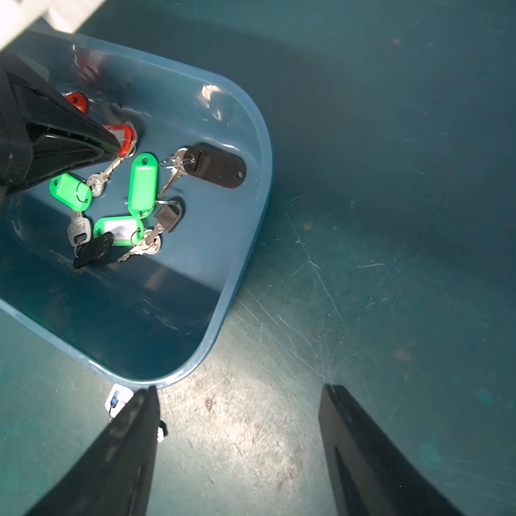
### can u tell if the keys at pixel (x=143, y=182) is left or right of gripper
My answer: left.

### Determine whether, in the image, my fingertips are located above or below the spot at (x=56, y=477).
In the image, the fingertips are above the spot at (x=56, y=477).

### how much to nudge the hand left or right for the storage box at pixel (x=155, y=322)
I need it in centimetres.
Something like 6.3 cm left.

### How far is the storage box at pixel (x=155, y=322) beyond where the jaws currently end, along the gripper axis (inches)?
Approximately 4.4 in.

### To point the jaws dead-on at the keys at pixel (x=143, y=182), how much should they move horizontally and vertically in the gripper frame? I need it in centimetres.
The gripper should go 7.5 cm left and 3.1 cm up.

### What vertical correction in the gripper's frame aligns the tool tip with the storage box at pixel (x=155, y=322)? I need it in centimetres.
It's 5.6 cm down.

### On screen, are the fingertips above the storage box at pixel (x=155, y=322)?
No.

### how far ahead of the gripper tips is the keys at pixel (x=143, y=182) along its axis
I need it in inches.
6.3 in from the fingertips.

